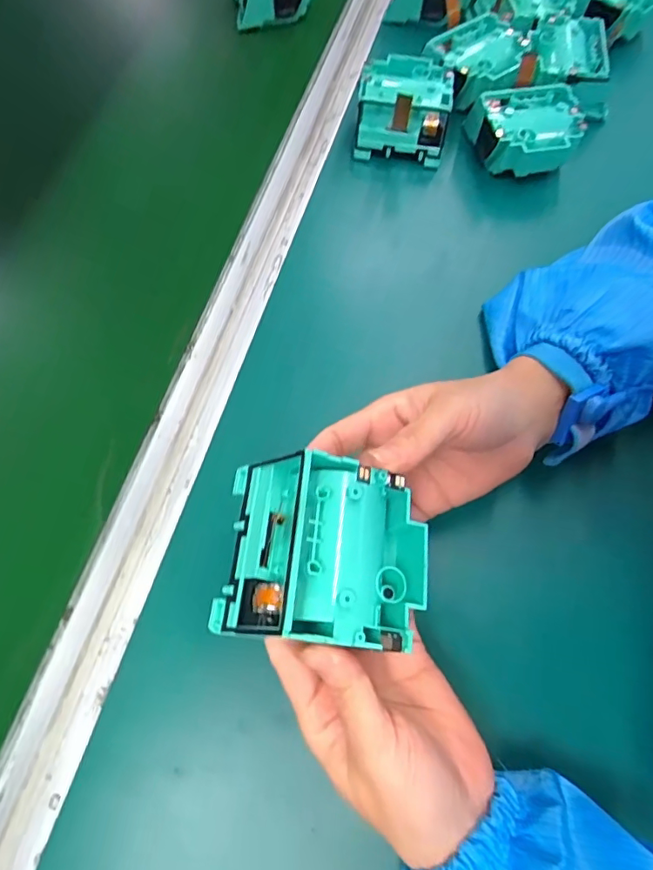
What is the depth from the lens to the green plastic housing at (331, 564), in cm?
22.4
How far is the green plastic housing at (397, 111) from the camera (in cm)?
43.5
